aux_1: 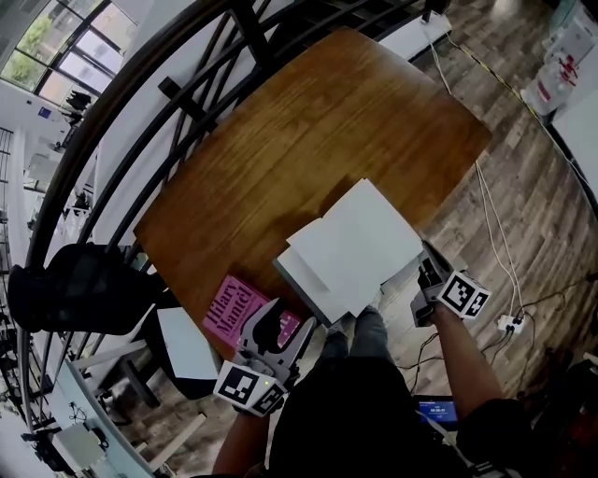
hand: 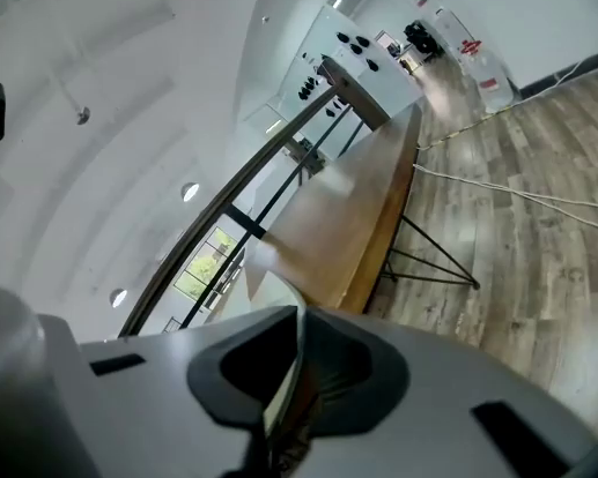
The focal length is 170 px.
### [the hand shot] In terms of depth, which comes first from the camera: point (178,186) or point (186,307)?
point (178,186)

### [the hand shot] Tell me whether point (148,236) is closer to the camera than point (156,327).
yes

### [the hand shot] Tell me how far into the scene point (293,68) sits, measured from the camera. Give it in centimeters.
270 cm

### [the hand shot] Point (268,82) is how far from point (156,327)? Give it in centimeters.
907 cm

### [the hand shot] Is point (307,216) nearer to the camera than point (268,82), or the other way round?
point (307,216)

